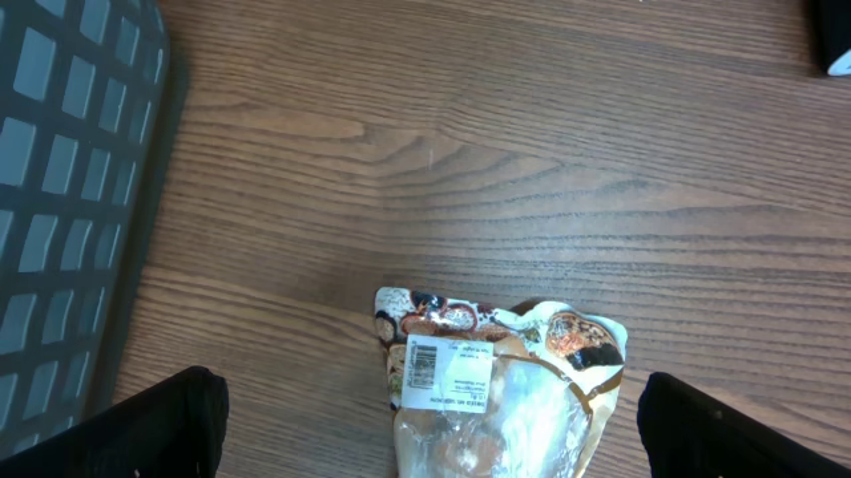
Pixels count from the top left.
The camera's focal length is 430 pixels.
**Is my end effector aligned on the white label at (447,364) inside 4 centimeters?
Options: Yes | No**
No

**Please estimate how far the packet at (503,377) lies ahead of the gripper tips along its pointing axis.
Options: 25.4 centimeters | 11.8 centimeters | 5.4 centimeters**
11.8 centimeters

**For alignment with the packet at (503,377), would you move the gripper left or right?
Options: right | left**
right

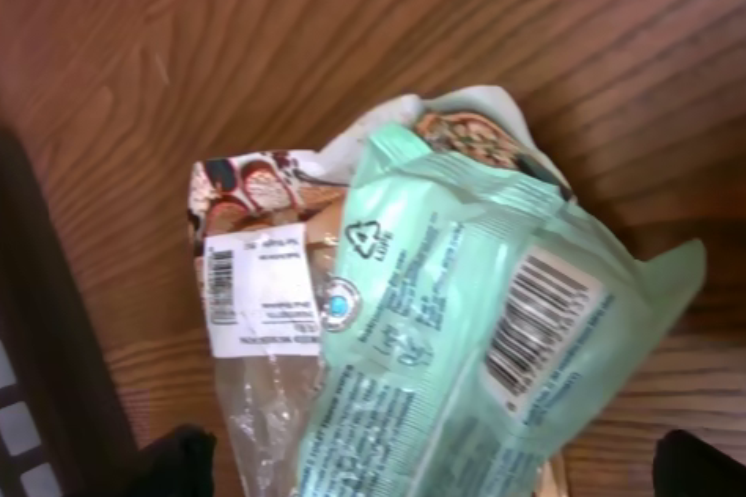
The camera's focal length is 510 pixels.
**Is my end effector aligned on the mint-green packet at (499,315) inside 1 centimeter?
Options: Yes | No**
No

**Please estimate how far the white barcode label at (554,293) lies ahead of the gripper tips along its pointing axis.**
1.2 centimeters

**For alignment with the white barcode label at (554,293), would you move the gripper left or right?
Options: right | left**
right

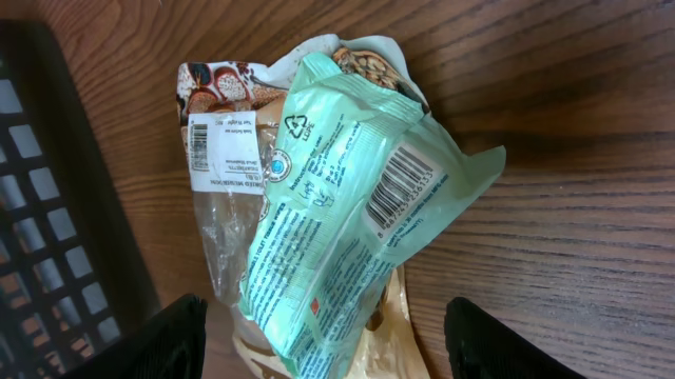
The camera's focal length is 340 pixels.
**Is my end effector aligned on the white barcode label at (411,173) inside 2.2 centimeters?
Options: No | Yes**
No

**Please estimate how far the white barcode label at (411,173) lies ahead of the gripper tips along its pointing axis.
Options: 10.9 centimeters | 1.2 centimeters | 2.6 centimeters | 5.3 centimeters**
2.6 centimeters

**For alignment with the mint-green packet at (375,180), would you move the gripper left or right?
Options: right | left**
right

